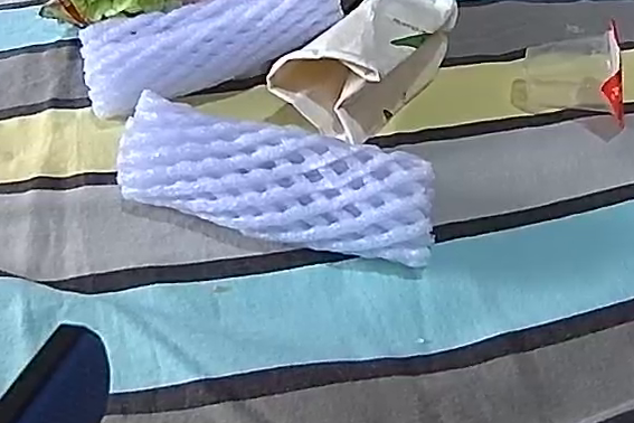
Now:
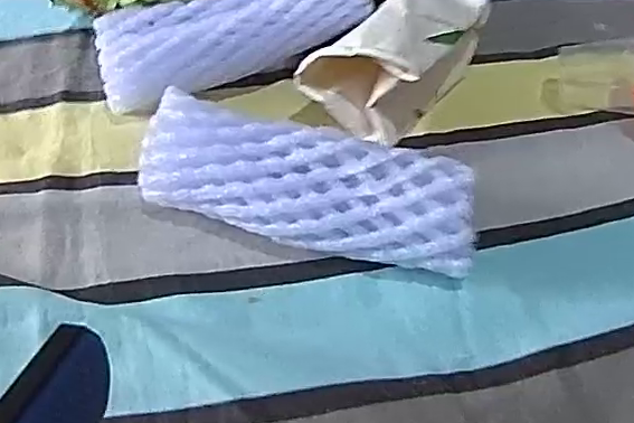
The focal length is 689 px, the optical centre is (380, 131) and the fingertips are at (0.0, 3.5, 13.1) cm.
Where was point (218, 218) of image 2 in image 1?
[191, 213]
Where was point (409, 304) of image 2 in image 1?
[370, 293]
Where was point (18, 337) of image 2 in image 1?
[2, 324]
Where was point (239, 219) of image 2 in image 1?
[210, 214]
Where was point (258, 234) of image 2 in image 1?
[228, 227]
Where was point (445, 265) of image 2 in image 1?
[403, 255]
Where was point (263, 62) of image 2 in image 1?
[239, 68]
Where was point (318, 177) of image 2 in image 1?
[282, 172]
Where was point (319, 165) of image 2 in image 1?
[283, 160]
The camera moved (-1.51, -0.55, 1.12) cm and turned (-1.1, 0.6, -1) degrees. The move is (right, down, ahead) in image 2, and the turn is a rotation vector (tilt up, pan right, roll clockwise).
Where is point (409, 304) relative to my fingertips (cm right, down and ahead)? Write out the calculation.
In image 1: (370, 293)
Lens distortion: small
Corrected for the turn = (370, 293) rotated by (1.1, -0.6, 1) degrees = (360, 279)
Shift in x = 360 - 409 = -49 px
Pixels from centre = 360 - 380 = -20 px
Depth = (focal length * move right - pixels from centre * move ahead) / shift = (689 * (-1.51) - (-20) * 1.12) / (-49) = (-1040.39 - (-22.4)) / (-49) = -1017.99 / (-49) = 20.8 cm
Right of the camera ≈ 0.9 cm
Down from the camera ≈ 5.4 cm
From the fingertips = (right, down, depth) - fingertips = (0.9, 5.4, 20.8) - (0.0, 3.5, 13.1) = (0.9, 1.9, 7.7) cm
Is that point where the fingertips would close? no
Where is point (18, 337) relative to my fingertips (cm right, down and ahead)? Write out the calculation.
In image 1: (2, 324)
Lens distortion: significant, but it mostly cancels in the depth
Corrected for the turn = (2, 324) rotated by (1.1, -0.6, 1) degrees = (-9, 304)
Shift in y = 304 - 337 = -33 px
Pixels from centre = 304 - 131 = 173 px
Depth = (focal length * move down - pixels from centre * move ahead) / shift = (689 * (-0.55) - 173 * 1.12) / (-33) = (-378.95 - 193.76) / (-33) = -572.71 / (-33) = 17.4 cm
Right of the camera ≈ -10.5 cm
Down from the camera ≈ 6.0 cm
From the fingertips = (right, down, depth) - fingertips = (-10.5, 6.0, 17.4) - (0.0, 3.5, 13.1) = (-10.5, 2.5, 4.3) cm
Is that point where the fingertips would close? no
